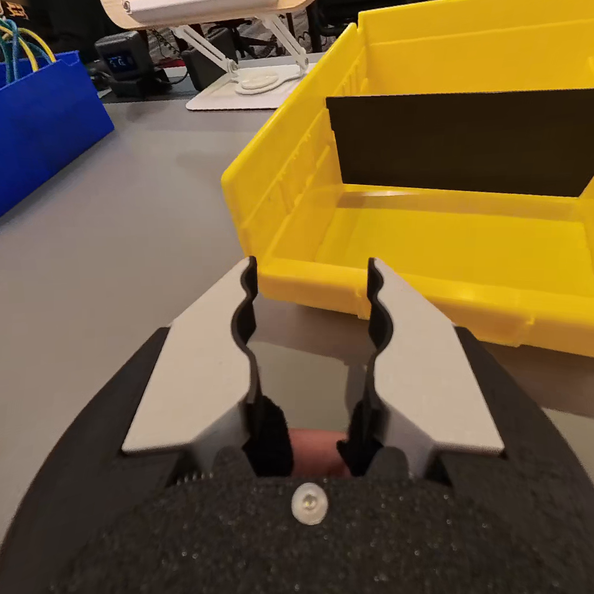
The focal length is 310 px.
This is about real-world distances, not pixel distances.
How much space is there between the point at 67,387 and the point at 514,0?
0.455 m

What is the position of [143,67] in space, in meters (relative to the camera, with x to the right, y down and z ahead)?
(-0.281, -0.427, 0.583)

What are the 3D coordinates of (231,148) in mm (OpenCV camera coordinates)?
(-83, -192, 399)

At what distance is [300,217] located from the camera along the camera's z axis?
0.216m

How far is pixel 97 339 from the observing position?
246 millimetres

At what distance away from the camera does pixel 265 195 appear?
177mm

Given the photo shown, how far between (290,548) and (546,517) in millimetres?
43

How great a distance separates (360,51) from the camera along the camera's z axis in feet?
0.951

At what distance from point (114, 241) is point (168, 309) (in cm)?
13.1

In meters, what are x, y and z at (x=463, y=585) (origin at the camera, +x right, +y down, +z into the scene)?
(0.022, 0.039, 0.041)

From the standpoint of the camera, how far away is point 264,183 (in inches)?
6.92

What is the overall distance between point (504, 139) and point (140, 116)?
56.8cm

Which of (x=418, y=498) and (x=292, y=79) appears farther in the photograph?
(x=292, y=79)

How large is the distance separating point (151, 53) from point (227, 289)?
12.424 feet

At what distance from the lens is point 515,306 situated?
128 mm

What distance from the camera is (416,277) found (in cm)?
15.0

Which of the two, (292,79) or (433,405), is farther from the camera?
(292,79)

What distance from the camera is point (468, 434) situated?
62 mm

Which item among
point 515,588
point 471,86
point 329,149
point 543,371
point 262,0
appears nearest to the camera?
point 515,588

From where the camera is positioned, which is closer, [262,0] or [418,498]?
[418,498]

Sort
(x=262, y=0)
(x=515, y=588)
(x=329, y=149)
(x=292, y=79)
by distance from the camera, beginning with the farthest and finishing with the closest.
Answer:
(x=292, y=79) → (x=262, y=0) → (x=329, y=149) → (x=515, y=588)

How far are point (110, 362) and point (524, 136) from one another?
32.8 centimetres

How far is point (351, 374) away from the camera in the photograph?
0.183m
